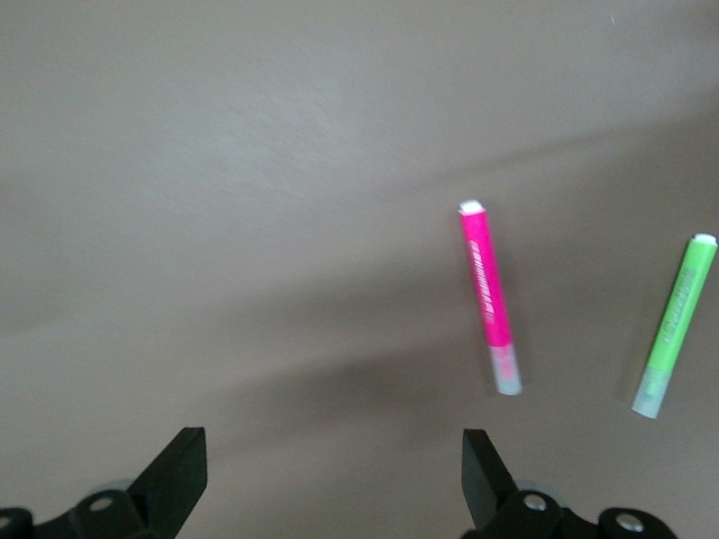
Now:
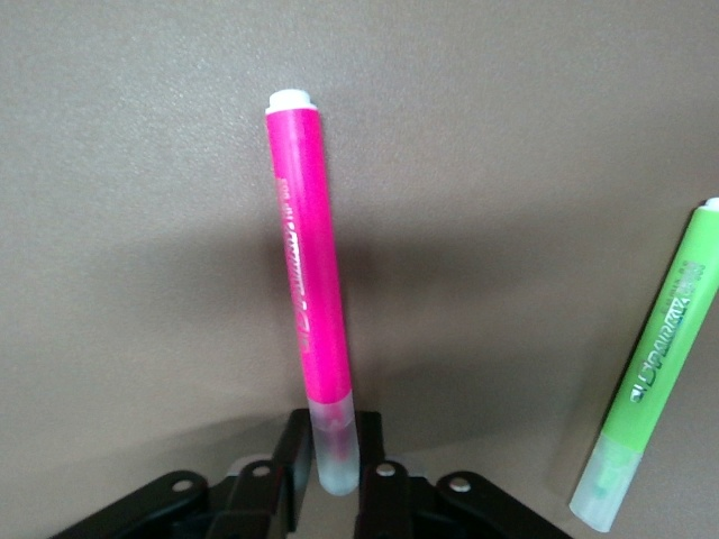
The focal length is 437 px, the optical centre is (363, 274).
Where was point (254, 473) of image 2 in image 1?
on the gripper
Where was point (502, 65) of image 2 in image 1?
[585, 176]
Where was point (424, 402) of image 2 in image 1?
[549, 348]
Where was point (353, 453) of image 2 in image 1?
[515, 373]
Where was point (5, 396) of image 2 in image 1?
[346, 347]
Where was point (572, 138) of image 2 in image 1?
[621, 208]
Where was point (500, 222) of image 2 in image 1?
[586, 252]
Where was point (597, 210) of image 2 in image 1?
[636, 243]
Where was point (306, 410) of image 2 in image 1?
[488, 353]
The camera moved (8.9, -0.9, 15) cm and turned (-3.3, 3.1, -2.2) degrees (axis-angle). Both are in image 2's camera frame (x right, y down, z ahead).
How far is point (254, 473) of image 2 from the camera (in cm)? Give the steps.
Same point in image 1: it moves with the camera, so can't triangulate
Estimated depth ≈ 11.7 cm
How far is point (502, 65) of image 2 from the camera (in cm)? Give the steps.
Same point in image 1: (585, 176)
Lens distortion: small
With the camera's turn undone = (585, 176) rotated by (3.3, -3.1, 2.2) degrees = (563, 160)
Parallax in y = 160 − 65 = 95 px
Pixels from centre = 160 − 274 = -114 px
Depth = (focal length × move down − pixels from centre × move ahead) / parallax = (437 × (-0.9) − (-114) × 15) / 95 = (-393.3 − (-1710)) / 95 = 1316.7 / 95 = 13.9 cm
